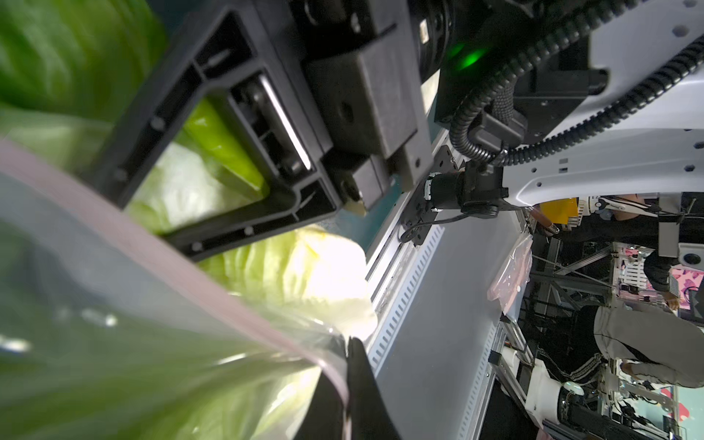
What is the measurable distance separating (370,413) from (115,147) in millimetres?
83

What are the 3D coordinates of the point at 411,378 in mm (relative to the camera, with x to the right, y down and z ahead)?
(114, 277, 440)

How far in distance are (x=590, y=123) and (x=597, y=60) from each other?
3.0cm

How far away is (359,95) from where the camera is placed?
0.211ft

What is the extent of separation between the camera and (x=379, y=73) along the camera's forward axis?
6.2cm

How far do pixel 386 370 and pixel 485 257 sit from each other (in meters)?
0.383

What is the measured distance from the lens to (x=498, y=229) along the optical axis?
66.9cm

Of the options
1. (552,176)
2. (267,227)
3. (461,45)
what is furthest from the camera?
(552,176)

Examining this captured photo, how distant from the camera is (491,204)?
14.31 inches

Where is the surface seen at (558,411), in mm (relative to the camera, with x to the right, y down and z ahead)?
(616, 544, 720)

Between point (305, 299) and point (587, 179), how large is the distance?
1.064 feet

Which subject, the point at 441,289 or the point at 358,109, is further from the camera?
the point at 441,289

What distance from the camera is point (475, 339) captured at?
0.590m

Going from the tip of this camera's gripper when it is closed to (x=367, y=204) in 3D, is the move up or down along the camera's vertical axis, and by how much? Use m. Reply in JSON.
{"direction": "up", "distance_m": 0.053}

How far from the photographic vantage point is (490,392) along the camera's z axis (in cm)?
65.3

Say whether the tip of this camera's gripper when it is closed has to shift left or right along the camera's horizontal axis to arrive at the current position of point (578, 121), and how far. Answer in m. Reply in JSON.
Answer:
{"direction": "right", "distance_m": 0.128}

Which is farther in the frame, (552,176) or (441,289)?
(441,289)

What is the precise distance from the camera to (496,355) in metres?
0.643

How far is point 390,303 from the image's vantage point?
15.77 inches

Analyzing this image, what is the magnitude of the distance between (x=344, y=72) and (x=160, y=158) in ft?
0.166

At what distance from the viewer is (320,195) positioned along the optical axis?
0.084 metres

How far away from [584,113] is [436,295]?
0.410 meters

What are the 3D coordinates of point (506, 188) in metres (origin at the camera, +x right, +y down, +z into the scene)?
(0.218, -0.031, 0.339)

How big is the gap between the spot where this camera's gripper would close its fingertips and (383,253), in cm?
30.2

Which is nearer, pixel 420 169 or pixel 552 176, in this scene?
pixel 420 169

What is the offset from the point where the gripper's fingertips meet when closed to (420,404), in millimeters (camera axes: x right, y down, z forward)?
(133, 283, 362)

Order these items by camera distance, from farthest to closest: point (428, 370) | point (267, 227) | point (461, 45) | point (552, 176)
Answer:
1. point (428, 370)
2. point (552, 176)
3. point (461, 45)
4. point (267, 227)
